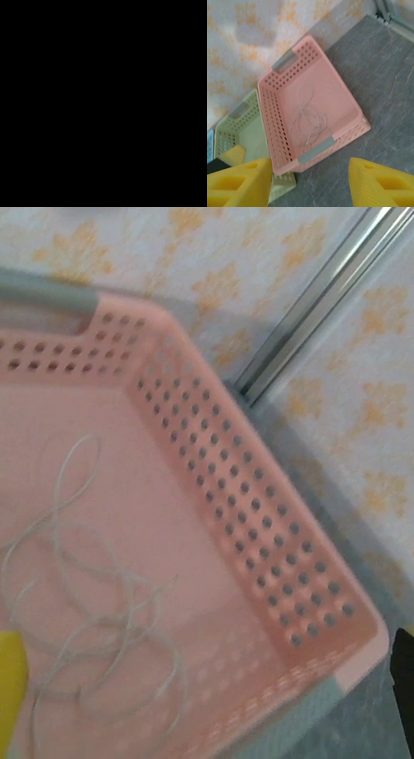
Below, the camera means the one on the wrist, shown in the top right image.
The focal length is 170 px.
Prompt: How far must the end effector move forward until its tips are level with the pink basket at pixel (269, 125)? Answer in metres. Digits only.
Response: 0.282

